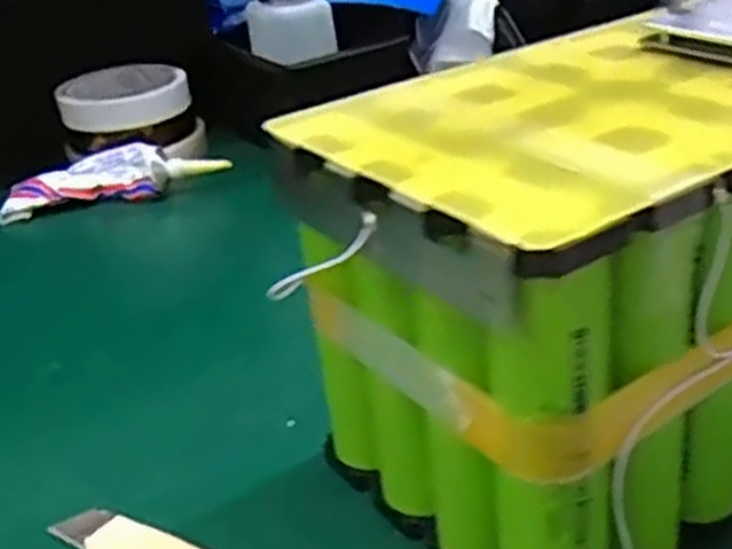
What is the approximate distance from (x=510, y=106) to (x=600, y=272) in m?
0.093

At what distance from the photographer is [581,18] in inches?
33.50

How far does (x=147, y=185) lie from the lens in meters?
0.628

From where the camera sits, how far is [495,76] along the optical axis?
33.2cm

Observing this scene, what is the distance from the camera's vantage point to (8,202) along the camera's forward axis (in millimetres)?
624

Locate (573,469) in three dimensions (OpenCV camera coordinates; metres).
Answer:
(0.057, 0.053, 0.244)

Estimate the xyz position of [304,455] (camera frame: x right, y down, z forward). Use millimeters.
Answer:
(-25, 74, 379)

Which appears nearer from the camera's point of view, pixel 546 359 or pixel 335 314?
pixel 546 359

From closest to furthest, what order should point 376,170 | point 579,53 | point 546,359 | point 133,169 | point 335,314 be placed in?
point 546,359 < point 376,170 < point 335,314 < point 579,53 < point 133,169

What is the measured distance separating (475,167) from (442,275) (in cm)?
3.6

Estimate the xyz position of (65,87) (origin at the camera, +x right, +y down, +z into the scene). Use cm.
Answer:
(-21.0, -13.3, 66.9)

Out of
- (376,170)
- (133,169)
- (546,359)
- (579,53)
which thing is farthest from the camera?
(133,169)

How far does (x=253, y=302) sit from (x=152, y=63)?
0.282 metres

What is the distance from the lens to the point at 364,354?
12.21 inches

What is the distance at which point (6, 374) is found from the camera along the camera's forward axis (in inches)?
22.47

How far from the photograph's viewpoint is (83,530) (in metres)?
0.354

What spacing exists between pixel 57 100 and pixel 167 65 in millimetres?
82

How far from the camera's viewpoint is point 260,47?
65.3cm

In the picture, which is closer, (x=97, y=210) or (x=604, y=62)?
(x=604, y=62)

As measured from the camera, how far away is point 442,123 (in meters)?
0.289

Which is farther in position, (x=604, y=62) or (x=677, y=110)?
(x=604, y=62)

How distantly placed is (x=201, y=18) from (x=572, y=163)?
0.519 meters

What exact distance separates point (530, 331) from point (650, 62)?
0.156 metres
